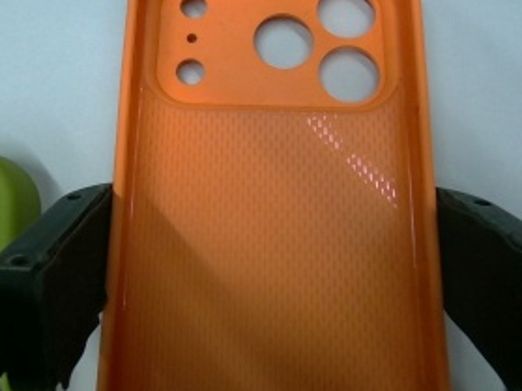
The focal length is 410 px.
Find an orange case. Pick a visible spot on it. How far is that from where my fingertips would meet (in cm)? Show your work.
Where the fingertips would meet: at (262, 201), depth ≈ 11.2 cm
Orange case: at (275, 305), depth ≈ 8.6 cm
Ahead = object depth − fingertip depth = 8.6 − 11.2 = -2.6 cm
Right of the fingertips ≈ 0.1 cm
Down from the fingertips ≈ 2.0 cm
Distance = √(ahead² + right² + down²) = √((-2.6)² + 0.1² + 2.0²) = 3.3 cm
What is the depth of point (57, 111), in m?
0.113
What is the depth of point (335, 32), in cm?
10.3
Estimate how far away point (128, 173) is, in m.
0.089
